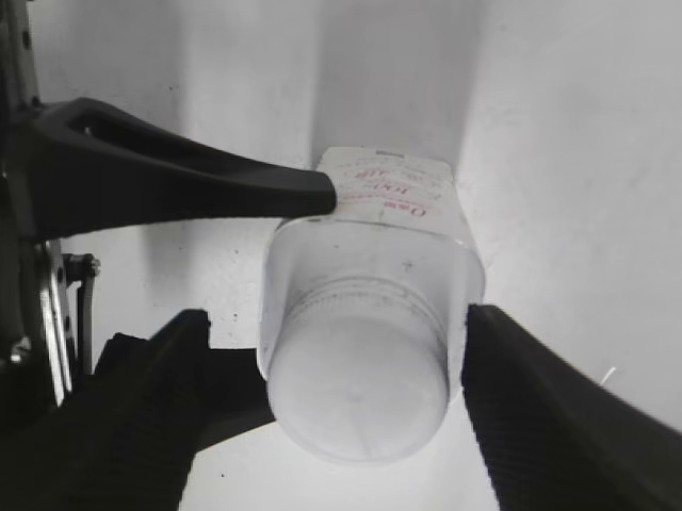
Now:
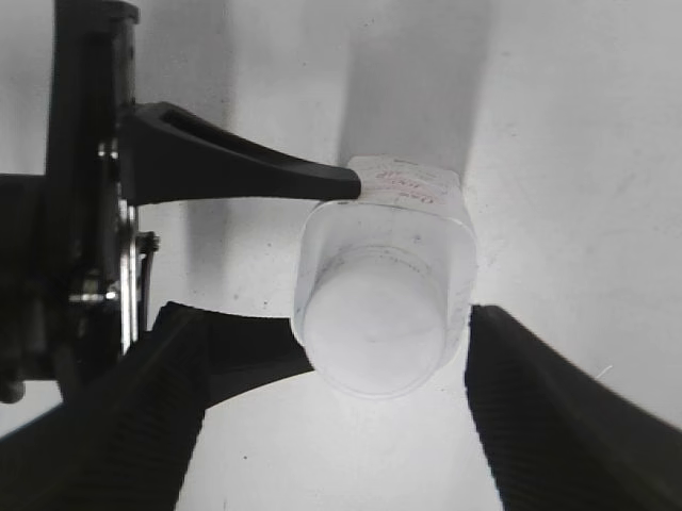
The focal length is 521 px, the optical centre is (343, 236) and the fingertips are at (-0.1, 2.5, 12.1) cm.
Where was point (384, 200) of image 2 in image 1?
[365, 215]
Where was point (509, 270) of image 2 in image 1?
[506, 274]
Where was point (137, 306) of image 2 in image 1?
[70, 349]
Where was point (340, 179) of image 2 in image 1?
[308, 190]
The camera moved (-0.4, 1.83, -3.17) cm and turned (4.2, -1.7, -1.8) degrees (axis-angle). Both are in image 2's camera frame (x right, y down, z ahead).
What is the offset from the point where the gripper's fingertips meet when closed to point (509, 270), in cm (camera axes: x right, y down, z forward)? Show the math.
In image 1: (506, 274)
Lens distortion: small
Corrected for the turn = (506, 274) rotated by (-4.2, 1.7, 1.8) degrees = (523, 319)
Disparity in y = 319 − 270 = 49 px
Pixels from centre = 319 − 236 = 83 px
Depth = (focal length × move down − pixels from centre × move ahead) / disparity = (521 × 1.83 − 83 × (-3.17)) / 49 = (953.43 − (-263.11)) / 49 = 1216.54 / 49 = 24.8 cm
Right of the camera = (x − centre x) × depth / focal length = (509 − 343) × 24.8 / 521 = 7.9 cm
Down from the camera = (y − centre y) × depth / focal length = (270 − 236) × 24.8 / 521 = 1.6 cm
From the fingertips = (right, down, depth) − fingertips = (7.9, 1.6, 24.8) − (-0.1, 2.5, 12.1) = (8.0, -0.9, 12.7) cm
Between the fingers? no
